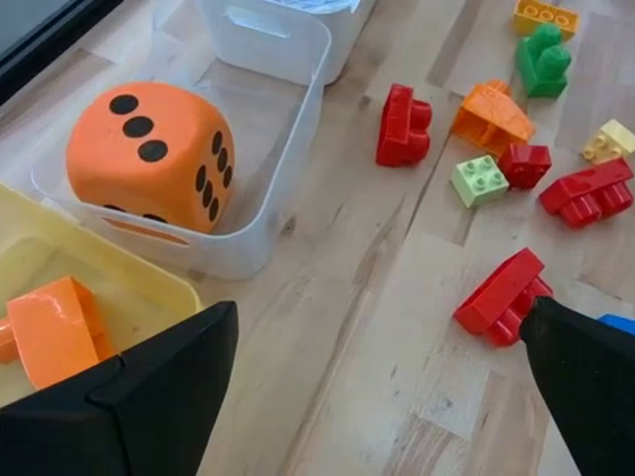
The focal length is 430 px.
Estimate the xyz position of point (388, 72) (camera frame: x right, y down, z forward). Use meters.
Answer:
(0.068, -0.160, 0.410)

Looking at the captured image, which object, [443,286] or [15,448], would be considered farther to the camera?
[443,286]

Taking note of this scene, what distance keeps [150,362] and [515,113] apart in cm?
35.7

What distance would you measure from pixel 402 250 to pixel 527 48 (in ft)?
0.816

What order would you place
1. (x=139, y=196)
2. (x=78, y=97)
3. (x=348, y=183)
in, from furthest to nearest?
(x=78, y=97) > (x=348, y=183) > (x=139, y=196)

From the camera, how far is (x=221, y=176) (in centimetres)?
30.5

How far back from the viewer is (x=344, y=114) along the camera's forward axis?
38.5 centimetres

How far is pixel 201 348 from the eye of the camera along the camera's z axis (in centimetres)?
8.6

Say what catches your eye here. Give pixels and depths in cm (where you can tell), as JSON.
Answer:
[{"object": "clear tray", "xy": [273, 225]}, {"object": "orange block", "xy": [48, 332], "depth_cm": 25.8}]

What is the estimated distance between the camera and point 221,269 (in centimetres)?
29.6

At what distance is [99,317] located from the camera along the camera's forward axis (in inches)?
11.53

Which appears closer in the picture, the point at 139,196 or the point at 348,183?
the point at 139,196

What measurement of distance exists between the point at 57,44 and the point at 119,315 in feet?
0.903

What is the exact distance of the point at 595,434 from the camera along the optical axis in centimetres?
7.7

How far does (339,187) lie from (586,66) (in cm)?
30.1

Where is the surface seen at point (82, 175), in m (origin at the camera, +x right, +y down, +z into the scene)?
(-0.136, -0.036, 0.255)

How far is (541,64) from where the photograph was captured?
0.382 m

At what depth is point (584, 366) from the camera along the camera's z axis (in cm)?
7.9
